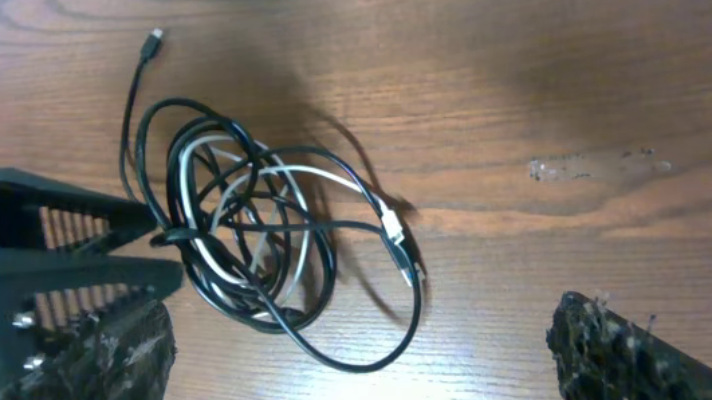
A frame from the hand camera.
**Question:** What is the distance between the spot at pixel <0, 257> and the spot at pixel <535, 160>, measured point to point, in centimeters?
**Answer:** Estimated: 28.3 cm.

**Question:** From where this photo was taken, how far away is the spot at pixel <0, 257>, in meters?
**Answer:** 0.158 m, roughly.

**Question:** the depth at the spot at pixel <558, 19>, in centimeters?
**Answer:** Roughly 29.2 cm from the viewpoint.

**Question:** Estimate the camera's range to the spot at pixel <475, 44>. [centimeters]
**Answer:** About 30.6 cm.

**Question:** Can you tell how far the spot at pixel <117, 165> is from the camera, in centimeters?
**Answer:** 38.8 cm, roughly.

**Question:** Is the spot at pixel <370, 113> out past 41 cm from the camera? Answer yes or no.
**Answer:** No

